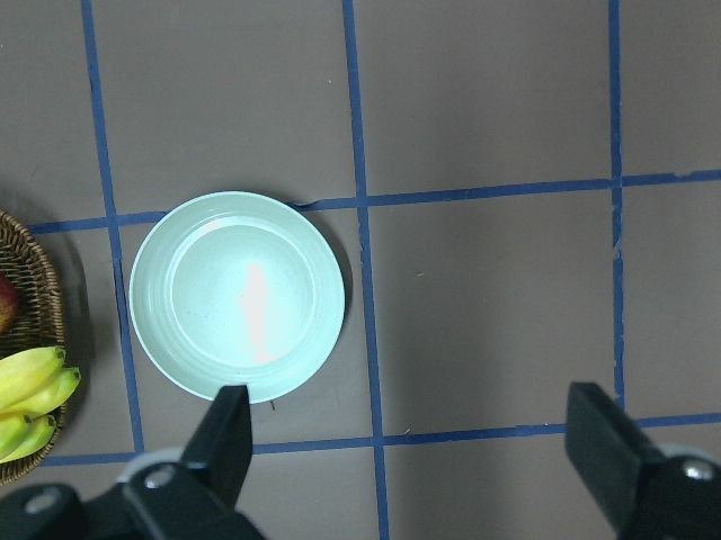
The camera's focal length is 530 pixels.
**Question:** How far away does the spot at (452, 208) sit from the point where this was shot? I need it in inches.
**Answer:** 19.5 inches.

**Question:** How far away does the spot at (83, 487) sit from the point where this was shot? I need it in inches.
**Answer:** 20.9 inches.

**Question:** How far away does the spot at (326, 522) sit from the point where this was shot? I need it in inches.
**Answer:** 21.0 inches.

